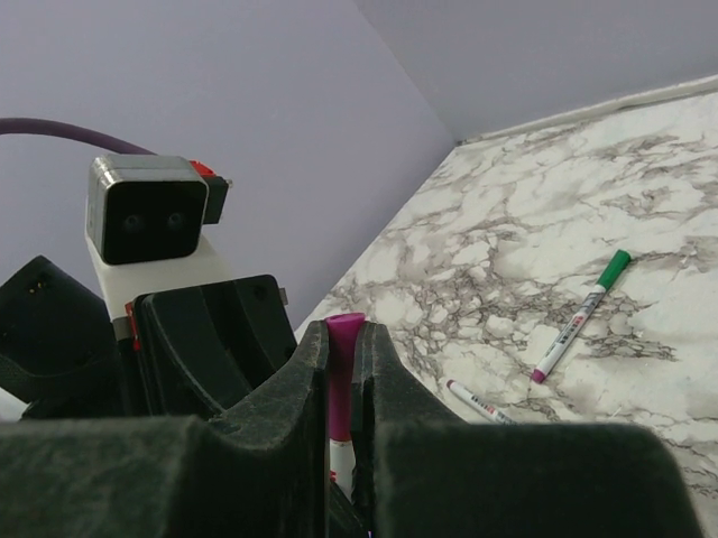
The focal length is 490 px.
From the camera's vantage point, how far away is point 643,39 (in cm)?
55.7

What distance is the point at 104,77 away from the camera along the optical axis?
0.67 meters

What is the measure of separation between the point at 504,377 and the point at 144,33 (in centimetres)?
66.2

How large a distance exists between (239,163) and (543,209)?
457 mm

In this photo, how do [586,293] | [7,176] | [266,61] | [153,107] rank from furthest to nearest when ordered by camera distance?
[266,61], [153,107], [7,176], [586,293]

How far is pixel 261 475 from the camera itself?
48mm

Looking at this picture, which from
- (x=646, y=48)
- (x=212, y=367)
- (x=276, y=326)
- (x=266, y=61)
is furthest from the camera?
(x=266, y=61)

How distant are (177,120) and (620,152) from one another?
0.59m

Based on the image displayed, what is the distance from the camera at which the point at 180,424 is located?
35 millimetres

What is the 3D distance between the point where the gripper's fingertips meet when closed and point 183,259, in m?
0.11

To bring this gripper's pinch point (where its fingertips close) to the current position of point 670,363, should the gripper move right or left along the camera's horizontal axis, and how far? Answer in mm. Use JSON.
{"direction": "right", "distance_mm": 215}

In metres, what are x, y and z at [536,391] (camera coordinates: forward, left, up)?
(0.381, -0.141, -0.098)

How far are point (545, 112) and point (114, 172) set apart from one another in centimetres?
70.2

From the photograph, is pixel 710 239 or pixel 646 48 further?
pixel 646 48

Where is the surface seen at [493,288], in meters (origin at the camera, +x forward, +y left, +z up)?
(0.514, -0.143, -0.021)

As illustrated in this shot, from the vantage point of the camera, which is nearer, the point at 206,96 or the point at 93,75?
the point at 93,75

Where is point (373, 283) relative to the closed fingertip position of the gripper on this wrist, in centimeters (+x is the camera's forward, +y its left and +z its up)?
(56.5, -2.4, -0.1)

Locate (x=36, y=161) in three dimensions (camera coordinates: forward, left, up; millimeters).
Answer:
(644, 422, 140)

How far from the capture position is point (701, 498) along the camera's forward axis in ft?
0.84

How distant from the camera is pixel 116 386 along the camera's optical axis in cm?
25.2

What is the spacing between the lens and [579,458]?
3.2 centimetres

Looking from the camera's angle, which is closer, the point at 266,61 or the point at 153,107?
the point at 153,107

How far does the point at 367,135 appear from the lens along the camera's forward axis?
2.808ft

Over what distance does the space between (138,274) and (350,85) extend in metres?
0.71

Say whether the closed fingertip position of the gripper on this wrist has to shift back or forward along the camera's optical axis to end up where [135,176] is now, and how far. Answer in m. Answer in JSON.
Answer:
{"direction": "forward", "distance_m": 0.042}

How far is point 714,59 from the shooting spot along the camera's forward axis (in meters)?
0.52

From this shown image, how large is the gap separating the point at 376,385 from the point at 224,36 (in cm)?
77.4
